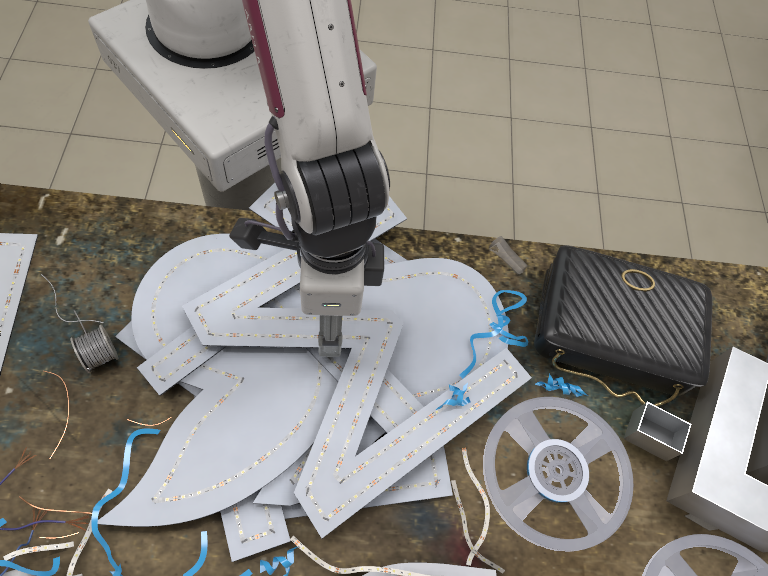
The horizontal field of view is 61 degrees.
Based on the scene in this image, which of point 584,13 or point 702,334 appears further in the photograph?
point 584,13

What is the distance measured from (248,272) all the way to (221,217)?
0.397 ft

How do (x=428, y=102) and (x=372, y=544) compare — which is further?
(x=428, y=102)

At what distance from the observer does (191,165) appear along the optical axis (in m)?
1.879

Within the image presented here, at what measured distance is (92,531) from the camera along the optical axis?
67.8 cm

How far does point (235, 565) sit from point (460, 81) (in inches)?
70.27

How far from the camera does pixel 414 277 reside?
86.6 centimetres

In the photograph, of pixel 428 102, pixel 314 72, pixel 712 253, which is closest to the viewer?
pixel 314 72

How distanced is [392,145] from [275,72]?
1.550 m

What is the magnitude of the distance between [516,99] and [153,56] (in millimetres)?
1473

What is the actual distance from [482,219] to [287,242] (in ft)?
4.335

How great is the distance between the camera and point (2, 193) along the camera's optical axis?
0.881m

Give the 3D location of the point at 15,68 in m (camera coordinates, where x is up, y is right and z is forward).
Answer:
(0.675, -1.132, 1.988)

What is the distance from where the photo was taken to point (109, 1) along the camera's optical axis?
2157mm

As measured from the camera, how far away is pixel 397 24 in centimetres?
222.8

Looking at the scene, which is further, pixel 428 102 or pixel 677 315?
pixel 428 102

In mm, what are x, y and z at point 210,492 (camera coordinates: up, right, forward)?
(-223, -189, 706)

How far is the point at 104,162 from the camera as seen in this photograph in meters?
1.857

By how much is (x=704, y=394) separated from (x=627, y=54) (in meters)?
1.788

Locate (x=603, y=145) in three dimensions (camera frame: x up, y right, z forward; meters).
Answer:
(0.453, 0.698, 2.056)

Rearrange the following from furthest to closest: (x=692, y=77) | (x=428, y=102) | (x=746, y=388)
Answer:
1. (x=692, y=77)
2. (x=428, y=102)
3. (x=746, y=388)

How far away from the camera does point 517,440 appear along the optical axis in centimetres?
78.6

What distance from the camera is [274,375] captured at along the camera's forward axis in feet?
2.546
